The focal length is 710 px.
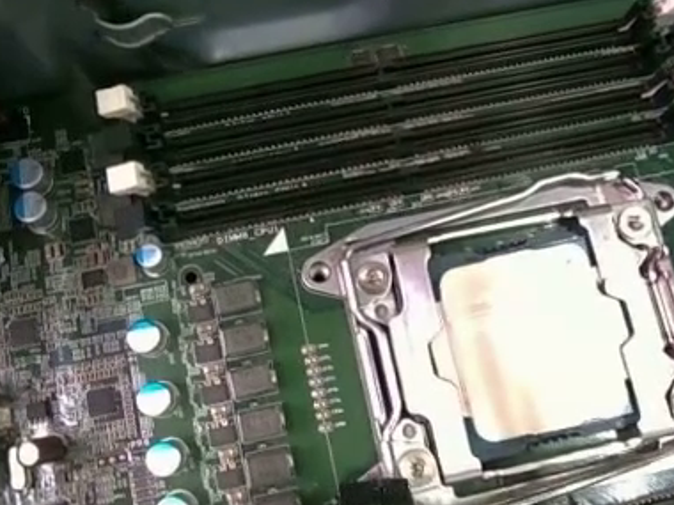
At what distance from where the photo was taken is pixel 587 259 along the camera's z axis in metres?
0.178

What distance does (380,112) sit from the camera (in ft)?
0.617

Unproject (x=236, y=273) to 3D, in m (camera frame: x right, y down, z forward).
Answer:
(-0.025, 0.005, 0.180)

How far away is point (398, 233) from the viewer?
18.0cm

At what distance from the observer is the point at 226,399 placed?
172 millimetres

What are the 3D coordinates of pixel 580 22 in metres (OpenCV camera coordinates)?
(0.069, -0.065, 0.197)

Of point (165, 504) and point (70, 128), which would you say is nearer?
point (165, 504)

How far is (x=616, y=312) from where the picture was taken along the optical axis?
175mm

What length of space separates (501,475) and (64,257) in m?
0.120

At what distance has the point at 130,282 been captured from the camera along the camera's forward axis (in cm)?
17.6

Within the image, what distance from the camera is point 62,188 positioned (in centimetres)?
18.3

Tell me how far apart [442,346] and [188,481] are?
0.226ft

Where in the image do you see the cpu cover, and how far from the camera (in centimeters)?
(398, 335), 17.3 centimeters

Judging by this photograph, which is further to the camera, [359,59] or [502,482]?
[359,59]

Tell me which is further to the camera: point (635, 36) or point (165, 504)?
point (635, 36)

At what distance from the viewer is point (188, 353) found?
175 mm

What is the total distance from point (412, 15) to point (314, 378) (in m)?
0.101

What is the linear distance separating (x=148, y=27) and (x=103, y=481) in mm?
110
